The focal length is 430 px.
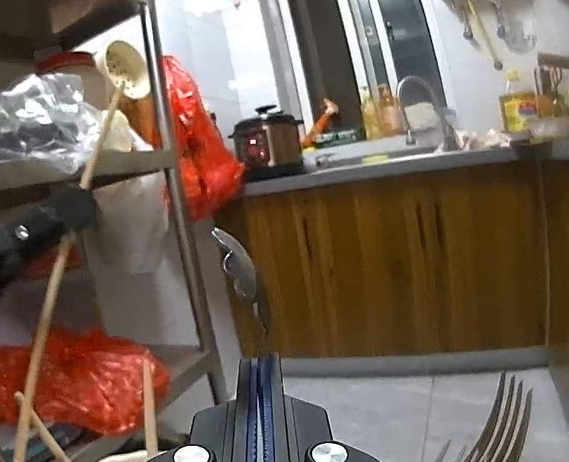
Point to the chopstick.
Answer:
(50,308)

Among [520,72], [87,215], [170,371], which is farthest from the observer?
[520,72]

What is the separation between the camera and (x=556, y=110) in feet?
4.670

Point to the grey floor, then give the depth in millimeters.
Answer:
[373, 406], 1357 millimeters

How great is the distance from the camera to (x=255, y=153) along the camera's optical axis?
1644 mm

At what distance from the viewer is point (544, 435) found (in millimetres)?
968

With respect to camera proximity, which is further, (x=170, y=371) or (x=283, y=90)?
(x=283, y=90)

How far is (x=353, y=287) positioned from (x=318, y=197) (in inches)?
13.38

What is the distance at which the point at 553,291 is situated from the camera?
118.1 centimetres

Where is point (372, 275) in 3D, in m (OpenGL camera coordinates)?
(0.306, -0.151, -1.482)

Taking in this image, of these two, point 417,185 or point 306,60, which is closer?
point 417,185

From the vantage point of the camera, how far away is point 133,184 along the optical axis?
91.2 cm

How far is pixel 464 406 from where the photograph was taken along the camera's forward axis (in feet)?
4.044

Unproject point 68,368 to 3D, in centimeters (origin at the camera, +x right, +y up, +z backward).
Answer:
(-34.6, -21.6, -60.5)

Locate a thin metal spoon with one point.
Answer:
(236, 266)

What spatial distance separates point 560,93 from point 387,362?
1.275 metres

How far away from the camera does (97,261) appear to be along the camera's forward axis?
1066mm

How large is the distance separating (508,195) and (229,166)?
0.930 meters

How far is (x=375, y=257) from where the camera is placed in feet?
4.824

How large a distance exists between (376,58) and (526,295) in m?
1.327
